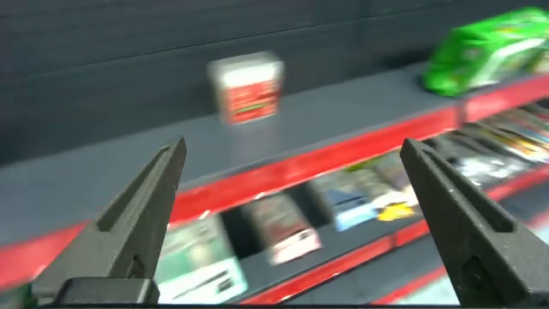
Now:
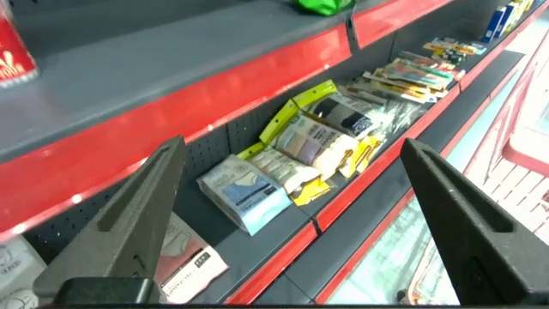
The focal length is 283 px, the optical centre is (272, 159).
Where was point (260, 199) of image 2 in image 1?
[353, 206]
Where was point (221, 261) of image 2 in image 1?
[318, 240]
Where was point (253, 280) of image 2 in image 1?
[335, 263]
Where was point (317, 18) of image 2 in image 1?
[441, 99]
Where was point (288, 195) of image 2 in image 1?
[375, 209]
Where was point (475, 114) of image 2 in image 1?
out of view
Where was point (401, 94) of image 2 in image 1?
[508, 147]
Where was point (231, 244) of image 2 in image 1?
[323, 232]
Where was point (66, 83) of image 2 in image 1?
[290, 121]
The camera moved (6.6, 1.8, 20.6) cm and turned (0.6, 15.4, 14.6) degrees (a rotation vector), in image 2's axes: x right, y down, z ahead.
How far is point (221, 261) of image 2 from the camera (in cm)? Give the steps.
In image 1: (318, 240)
Lens distortion: small
Corrected for the turn = (318, 240) rotated by (-0.6, -15.4, -14.6) degrees = (261, 237)
Disparity in x = 261 - 221 = 40 px
Pixels from centre = 261 - 272 = -11 px
Depth = (focal length * move right - pixels from centre * move ahead) / disparity = (283 * 6.6 - (-11) * 20.6) / 40 = (1867.8 - (-226.6)) / 40 = 2094.4 / 40 = 52.4 cm
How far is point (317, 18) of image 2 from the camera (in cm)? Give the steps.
In image 1: (441, 99)
Lens distortion: small
Corrected for the turn = (441, 99) rotated by (-0.6, -15.4, -14.6) degrees = (333, 81)
Disparity in y = 81 - 18 = 63 px
Pixels from centre = 81 - 159 = -78 px
Depth = (focal length * move down - pixels from centre * move ahead) / disparity = (283 * 1.8 - (-78) * 20.6) / 63 = (509.4 - (-1606.8)) / 63 = 2116.2 / 63 = 33.6 cm
